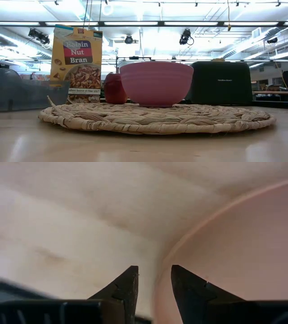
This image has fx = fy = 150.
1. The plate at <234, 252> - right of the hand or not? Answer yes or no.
yes
